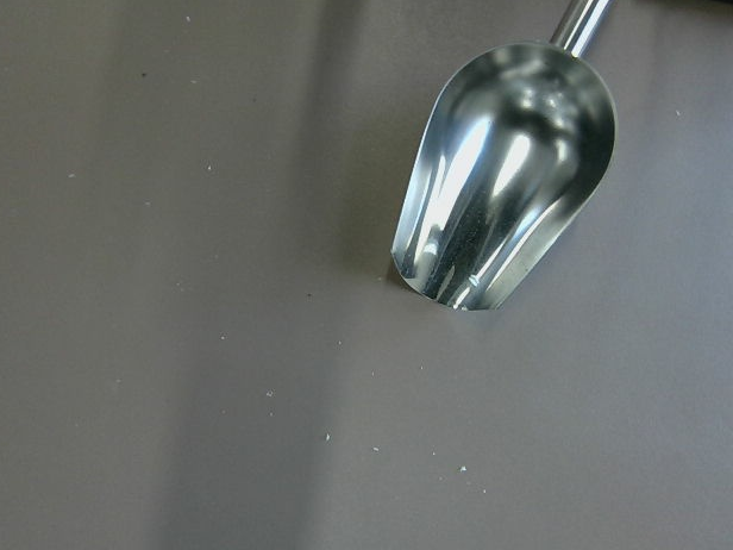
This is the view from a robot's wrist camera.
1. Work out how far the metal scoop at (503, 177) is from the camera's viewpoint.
The camera is 0.296 m from the metal scoop at (503, 177).
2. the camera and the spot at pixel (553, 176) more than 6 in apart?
yes
